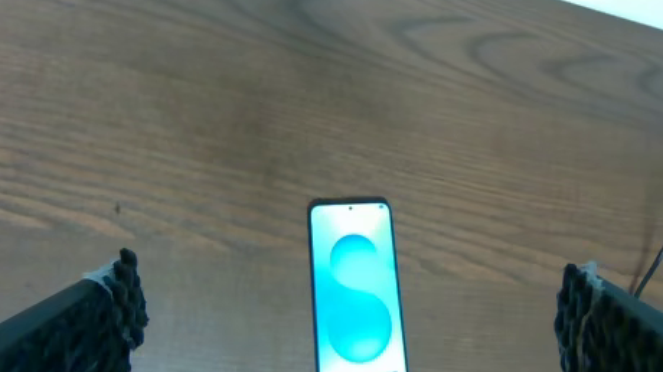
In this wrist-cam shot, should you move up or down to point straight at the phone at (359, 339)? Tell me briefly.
Down from the camera's view.
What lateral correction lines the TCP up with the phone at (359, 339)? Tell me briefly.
Should be 0.003 m to the right.
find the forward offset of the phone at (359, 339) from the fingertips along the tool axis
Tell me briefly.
Roughly 0.196 m ahead of the tips.
